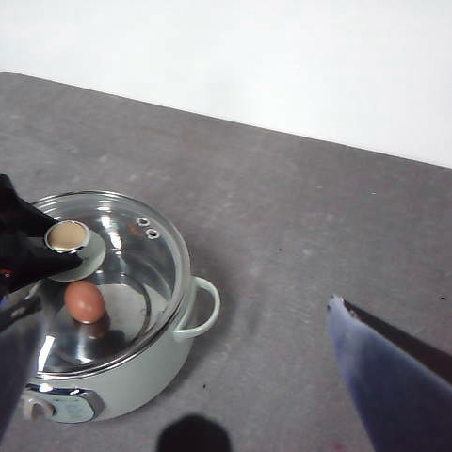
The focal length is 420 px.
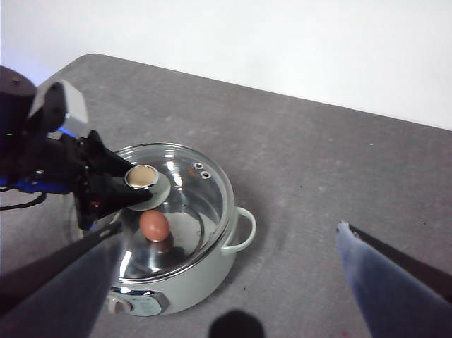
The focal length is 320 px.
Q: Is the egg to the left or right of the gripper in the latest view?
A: left
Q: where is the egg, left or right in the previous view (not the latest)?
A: left
